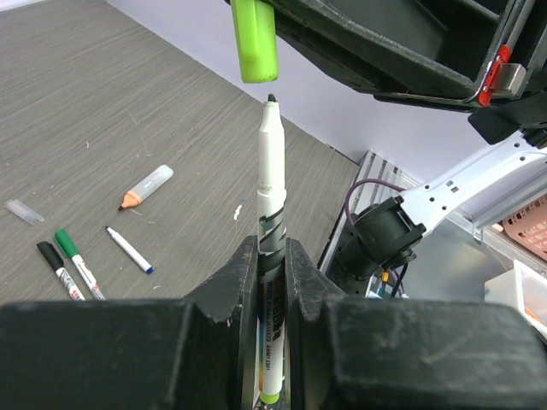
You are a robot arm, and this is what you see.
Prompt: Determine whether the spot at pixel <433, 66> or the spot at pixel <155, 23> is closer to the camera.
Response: spot at pixel <433, 66>

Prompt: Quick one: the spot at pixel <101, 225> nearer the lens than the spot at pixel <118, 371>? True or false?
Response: false

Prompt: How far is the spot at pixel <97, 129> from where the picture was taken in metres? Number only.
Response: 0.524

